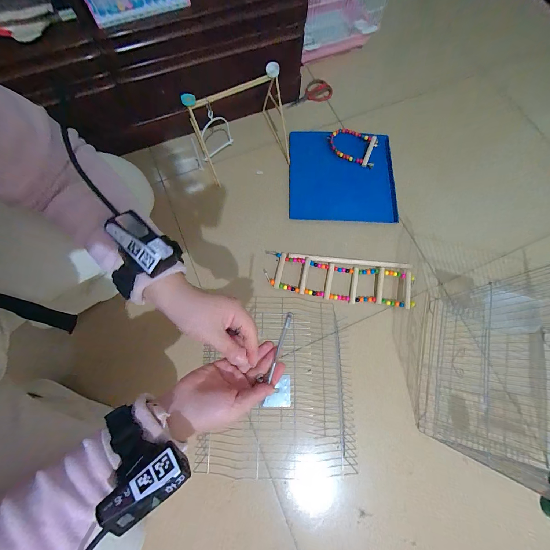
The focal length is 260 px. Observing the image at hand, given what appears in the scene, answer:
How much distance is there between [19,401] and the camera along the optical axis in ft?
1.176

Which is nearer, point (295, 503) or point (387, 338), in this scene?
point (295, 503)

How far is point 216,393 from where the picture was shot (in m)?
0.292

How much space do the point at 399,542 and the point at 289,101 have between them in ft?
3.855

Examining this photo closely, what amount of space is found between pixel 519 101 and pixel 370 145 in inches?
20.91

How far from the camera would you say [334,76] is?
995 mm

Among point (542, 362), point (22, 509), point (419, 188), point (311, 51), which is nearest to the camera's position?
point (22, 509)

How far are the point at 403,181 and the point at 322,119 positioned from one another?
0.531 m

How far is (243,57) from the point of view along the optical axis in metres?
0.643

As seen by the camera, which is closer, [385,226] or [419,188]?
[385,226]

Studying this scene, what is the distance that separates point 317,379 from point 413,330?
315 mm

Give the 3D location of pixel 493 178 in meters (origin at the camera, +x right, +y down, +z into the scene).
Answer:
(0.846, -0.374, 1.004)

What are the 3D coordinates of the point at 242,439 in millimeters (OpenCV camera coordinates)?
(-74, 381, 600)

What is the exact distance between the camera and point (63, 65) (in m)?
0.538

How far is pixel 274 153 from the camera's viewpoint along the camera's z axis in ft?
2.584

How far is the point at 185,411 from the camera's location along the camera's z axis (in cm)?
27.7

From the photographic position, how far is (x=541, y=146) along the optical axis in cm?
87.3

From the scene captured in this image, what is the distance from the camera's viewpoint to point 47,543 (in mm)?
211

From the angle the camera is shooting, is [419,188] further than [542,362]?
Yes

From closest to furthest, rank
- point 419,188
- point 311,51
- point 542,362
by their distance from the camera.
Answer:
point 542,362, point 311,51, point 419,188

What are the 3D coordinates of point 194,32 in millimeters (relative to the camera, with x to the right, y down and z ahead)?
(-175, -529, 565)

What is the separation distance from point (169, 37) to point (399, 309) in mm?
821

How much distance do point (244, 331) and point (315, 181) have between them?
72.6 centimetres
